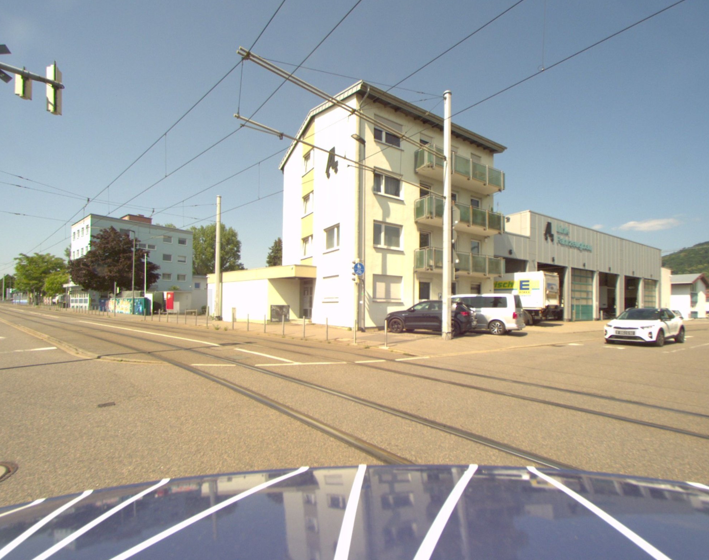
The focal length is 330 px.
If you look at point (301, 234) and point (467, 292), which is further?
point (301, 234)

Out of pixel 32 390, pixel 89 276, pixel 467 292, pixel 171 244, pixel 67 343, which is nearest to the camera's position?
pixel 32 390

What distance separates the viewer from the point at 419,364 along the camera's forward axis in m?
8.85

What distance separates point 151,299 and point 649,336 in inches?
1731

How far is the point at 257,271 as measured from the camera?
21.3 m

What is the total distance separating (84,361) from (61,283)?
235 ft

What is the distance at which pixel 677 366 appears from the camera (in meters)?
8.78

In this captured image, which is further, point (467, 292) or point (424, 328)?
point (467, 292)

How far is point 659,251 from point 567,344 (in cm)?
3821

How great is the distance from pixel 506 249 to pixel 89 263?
4821 cm

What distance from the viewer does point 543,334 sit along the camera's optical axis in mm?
17240

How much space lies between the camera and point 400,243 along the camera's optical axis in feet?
58.5

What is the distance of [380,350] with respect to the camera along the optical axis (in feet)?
37.5

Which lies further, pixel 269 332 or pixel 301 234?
pixel 301 234

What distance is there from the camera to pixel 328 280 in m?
18.5

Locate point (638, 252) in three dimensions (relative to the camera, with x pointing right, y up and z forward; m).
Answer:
(31.62, 2.98, 35.75)

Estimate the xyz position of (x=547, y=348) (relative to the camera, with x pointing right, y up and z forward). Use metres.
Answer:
(7.65, -2.71, 12.58)

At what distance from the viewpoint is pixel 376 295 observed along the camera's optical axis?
55.2ft

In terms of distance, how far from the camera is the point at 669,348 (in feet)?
41.7

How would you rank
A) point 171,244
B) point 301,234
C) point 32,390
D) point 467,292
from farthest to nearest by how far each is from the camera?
1. point 171,244
2. point 301,234
3. point 467,292
4. point 32,390

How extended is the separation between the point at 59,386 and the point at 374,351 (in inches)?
308

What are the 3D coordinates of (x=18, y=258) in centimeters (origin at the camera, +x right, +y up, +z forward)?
(-7299, 454, 7416)

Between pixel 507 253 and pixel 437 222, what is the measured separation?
8116 mm
